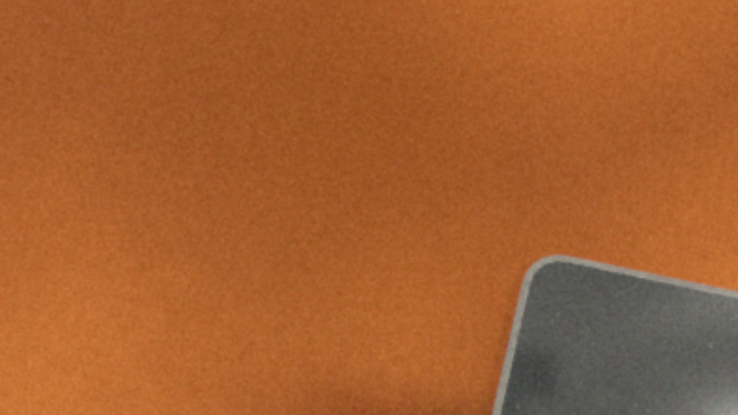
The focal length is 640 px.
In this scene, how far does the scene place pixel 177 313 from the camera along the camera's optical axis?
0.207 m

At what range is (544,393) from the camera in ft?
0.563

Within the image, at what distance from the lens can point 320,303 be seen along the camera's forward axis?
0.198 metres

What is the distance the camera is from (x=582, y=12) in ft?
0.673

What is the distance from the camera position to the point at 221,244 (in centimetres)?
21.0

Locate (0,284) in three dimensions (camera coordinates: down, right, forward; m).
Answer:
(0.028, -0.133, 0.222)

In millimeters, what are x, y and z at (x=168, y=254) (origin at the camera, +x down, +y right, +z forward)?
(16, -68, 213)

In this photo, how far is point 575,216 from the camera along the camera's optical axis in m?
0.190

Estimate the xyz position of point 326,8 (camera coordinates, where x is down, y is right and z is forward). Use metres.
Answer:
(-0.068, -0.015, 0.223)

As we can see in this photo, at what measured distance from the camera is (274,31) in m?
0.225

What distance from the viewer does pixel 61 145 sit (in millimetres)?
232

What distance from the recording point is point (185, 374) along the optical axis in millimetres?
201
